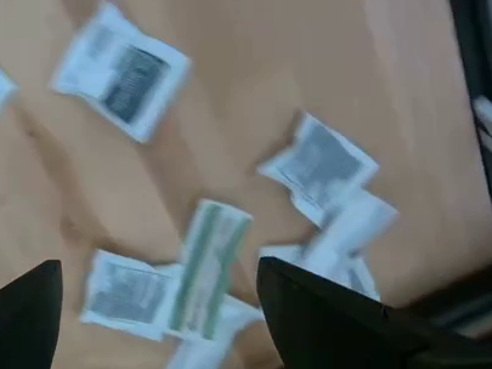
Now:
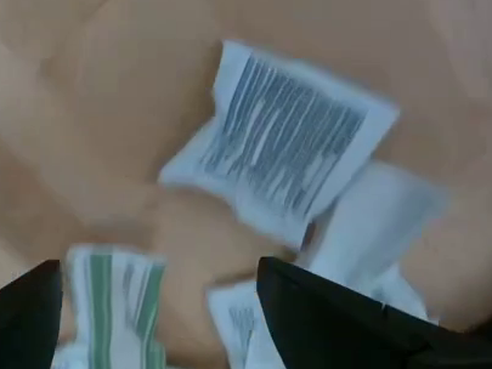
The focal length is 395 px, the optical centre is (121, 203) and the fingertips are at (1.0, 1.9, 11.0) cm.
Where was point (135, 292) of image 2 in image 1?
[228, 234]
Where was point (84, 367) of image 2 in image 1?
[178, 281]
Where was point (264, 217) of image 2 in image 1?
[305, 205]
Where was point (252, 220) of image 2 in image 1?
[299, 204]
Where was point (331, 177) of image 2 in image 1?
[341, 191]
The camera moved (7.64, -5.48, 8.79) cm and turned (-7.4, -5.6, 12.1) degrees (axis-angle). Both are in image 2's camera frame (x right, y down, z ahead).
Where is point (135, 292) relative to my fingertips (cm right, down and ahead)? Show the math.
Match in image 1: (228, 234)
Lens distortion: small
Without the rotation = (228, 234) rotated by (7.4, 5.6, -12.1) degrees = (270, 155)
Disparity in y = 155 − 292 = -137 px
Pixels from centre = 155 − 203 = -48 px
Depth = (focal length × move down − pixels from centre × move ahead) / disparity = (395 × (-5.48) − (-48) × 8.79) / (-137) = (-2164.6 − (-421.92)) / (-137) = -1742.68 / (-137) = 12.7 cm
Right of the camera = (x − centre x) × depth / focal length = (135 − 121) × 12.7 / 395 = 0.5 cm
Down from the camera = (y − centre y) × depth / focal length = (292 − 203) × 12.7 / 395 = 2.9 cm
Offset = (right, down, depth) − fingertips = (0.5, 2.9, 12.7) − (1.0, 1.9, 11.0) = (-0.5, 1.0, 1.7) cm
If I closed now, would that point be between the fingertips? maybe
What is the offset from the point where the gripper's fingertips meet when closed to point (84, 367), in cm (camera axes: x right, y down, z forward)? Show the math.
Match in image 1: (178, 281)
Lens distortion: small
Without the rotation = (178, 281) rotated by (7.4, 5.6, -12.1) degrees = (227, 213)
Disparity in y = 213 − 367 = -154 px
Pixels from centre = 213 − 203 = 10 px
Depth = (focal length × move down − pixels from centre × move ahead) / disparity = (395 × (-5.48) − 10 × 8.79) / (-154) = (-2164.6 − 87.9) / (-154) = -2252.5 / (-154) = 14.6 cm
Right of the camera = (x − centre x) × depth / focal length = (84 − 121) × 14.6 / 395 = -1.4 cm
Down from the camera = (y − centre y) × depth / focal length = (367 − 203) × 14.6 / 395 = 6.1 cm
Offset = (right, down, depth) − fingertips = (-1.4, 6.1, 14.6) − (1.0, 1.9, 11.0) = (-2.4, 4.2, 3.6) cm
If I closed now, would that point be between the fingertips? no
